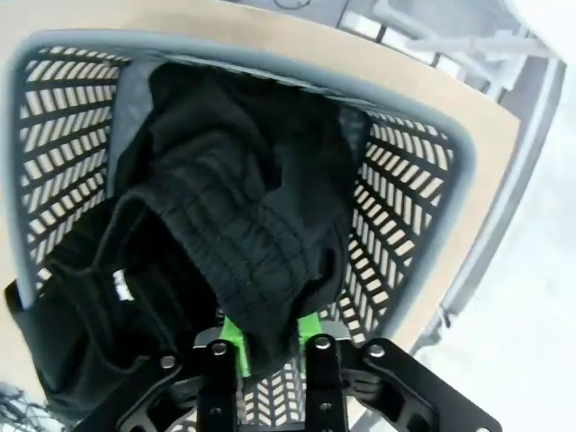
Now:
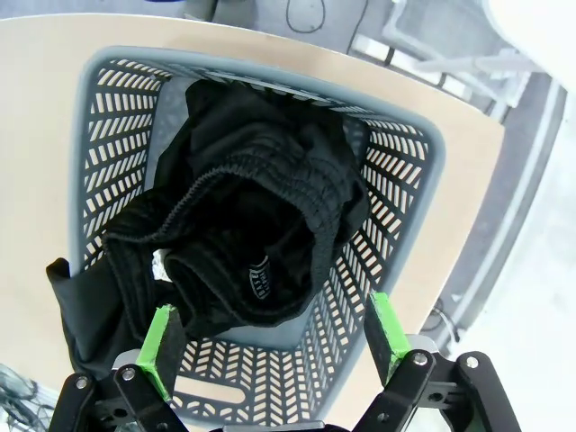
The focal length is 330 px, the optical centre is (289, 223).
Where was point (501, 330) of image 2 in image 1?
[493, 315]
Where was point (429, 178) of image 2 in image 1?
[453, 195]
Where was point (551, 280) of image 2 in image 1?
[544, 267]
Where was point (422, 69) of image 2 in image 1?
[415, 48]
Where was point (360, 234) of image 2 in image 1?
[359, 248]
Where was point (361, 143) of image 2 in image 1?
[359, 136]
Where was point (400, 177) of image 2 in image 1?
[412, 187]
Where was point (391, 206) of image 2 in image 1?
[400, 222]
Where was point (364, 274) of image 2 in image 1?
[364, 299]
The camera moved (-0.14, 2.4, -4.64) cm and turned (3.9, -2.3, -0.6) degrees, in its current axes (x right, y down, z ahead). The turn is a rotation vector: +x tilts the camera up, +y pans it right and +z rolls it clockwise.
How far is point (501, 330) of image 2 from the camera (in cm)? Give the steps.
Same point in image 1: (493, 315)
Lens distortion: too large to triangulate
Depth ≈ 135.4 cm
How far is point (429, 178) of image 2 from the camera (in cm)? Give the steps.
Same point in image 1: (453, 195)
Lens distortion: too large to triangulate
Depth ≈ 18.5 cm
